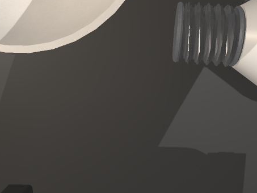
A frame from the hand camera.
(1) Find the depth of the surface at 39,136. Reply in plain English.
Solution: From where the picture was taken, the surface at 39,136 is about 172 millimetres away.
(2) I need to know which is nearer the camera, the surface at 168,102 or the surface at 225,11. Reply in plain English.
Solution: Comparing how far the surface at 168,102 and the surface at 225,11 are from the camera, the nearer is the surface at 225,11.
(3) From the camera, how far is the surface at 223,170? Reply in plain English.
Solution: Looking through the camera, the surface at 223,170 is about 166 millimetres away.
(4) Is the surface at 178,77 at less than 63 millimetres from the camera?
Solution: no
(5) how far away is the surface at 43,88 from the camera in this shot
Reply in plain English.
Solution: From where the picture was taken, the surface at 43,88 is about 165 millimetres away.
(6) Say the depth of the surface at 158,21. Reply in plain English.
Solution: The surface at 158,21 lies at roughly 150 millimetres from the camera.
